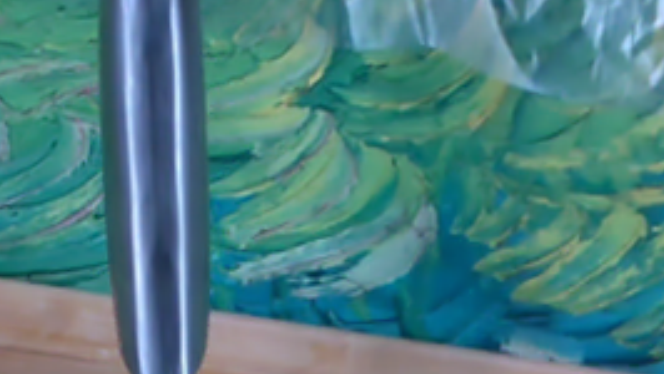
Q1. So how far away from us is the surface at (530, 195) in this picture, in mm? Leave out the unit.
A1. 337

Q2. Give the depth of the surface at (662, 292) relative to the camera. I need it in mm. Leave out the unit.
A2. 336

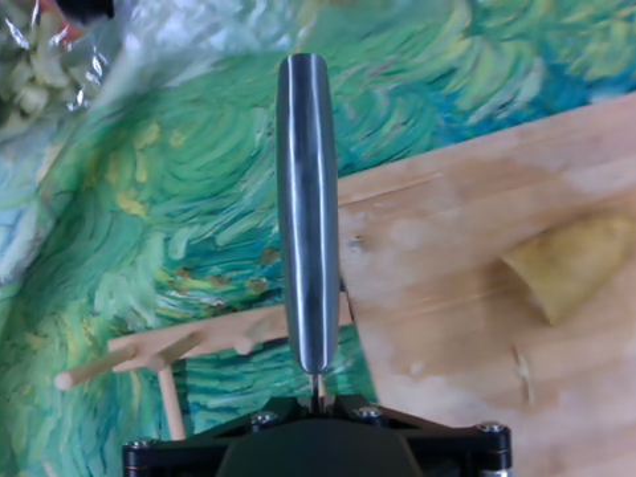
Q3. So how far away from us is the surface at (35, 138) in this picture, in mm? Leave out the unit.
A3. 404

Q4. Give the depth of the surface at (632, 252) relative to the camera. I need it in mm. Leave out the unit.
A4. 377

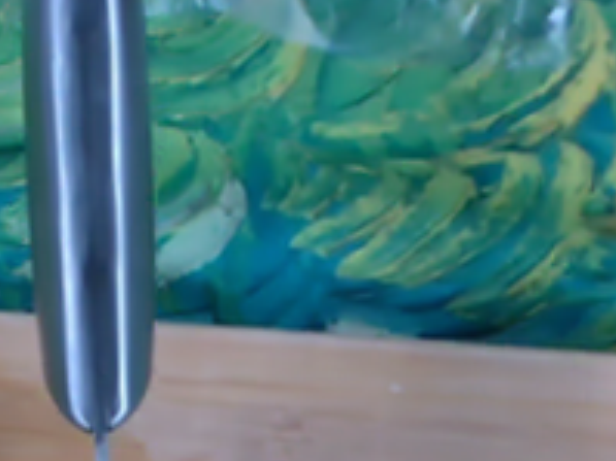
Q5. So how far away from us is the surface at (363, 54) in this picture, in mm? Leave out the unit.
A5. 382

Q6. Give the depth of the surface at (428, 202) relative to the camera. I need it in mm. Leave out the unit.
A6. 372

